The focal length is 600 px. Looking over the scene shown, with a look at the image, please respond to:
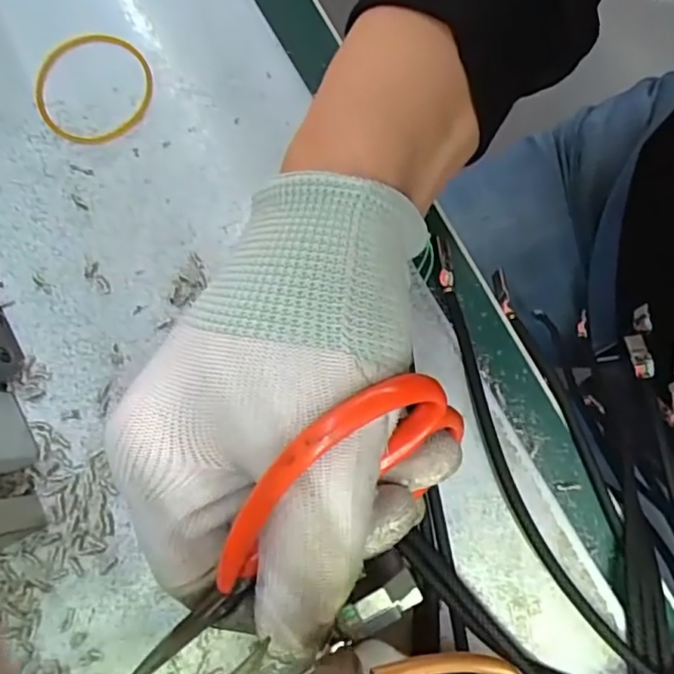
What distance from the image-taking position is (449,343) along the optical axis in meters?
0.218

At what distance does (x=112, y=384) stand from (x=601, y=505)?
0.185m

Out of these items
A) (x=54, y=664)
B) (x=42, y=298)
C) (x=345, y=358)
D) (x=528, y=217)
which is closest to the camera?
(x=345, y=358)

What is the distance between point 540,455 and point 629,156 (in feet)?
0.924

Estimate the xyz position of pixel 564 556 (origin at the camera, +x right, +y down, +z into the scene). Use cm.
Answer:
(7.7, 7.5, 20.5)

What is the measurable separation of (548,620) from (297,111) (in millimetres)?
205

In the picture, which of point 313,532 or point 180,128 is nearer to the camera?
point 313,532

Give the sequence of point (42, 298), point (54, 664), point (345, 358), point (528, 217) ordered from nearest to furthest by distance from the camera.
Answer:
point (345, 358) < point (54, 664) < point (42, 298) < point (528, 217)

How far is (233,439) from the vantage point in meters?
0.143

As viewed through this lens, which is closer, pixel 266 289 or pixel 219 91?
pixel 266 289

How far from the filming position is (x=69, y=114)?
0.239 metres

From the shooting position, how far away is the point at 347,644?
0.162 m

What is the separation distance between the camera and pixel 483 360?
0.230 m

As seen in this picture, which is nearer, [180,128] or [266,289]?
[266,289]

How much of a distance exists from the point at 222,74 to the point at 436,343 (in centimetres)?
13.5

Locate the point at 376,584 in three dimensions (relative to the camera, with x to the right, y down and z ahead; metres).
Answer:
(0.011, 0.068, 0.165)

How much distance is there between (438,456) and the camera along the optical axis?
16.3 cm

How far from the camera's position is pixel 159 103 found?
237mm

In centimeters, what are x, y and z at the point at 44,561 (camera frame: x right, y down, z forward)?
(-10.3, 7.9, 21.1)

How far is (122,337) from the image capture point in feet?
0.736

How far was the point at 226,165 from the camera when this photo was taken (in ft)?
0.763

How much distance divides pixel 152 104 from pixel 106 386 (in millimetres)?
112

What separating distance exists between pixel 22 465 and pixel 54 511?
0.020 m
